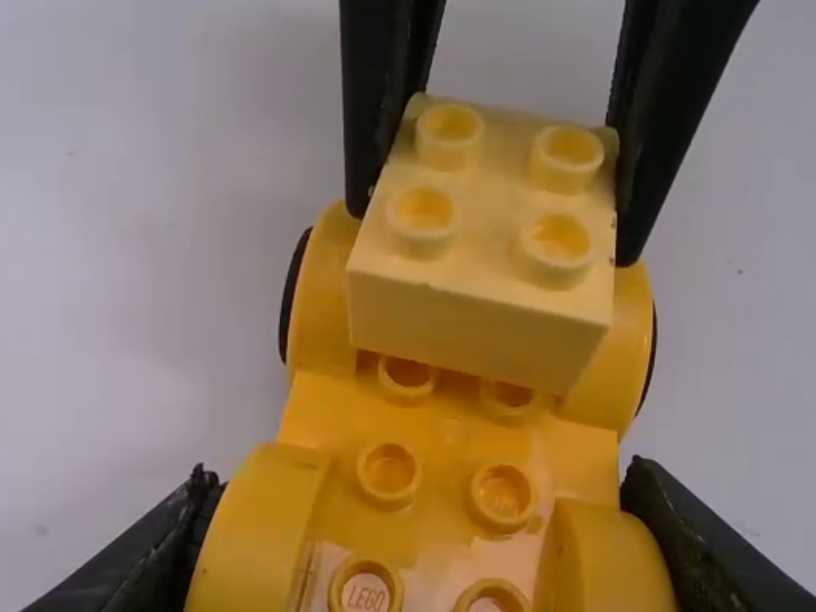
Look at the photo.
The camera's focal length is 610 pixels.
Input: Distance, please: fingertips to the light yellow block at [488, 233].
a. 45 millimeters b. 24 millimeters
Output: a
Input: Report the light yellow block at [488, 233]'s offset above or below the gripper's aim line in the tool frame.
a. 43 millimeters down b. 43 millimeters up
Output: b
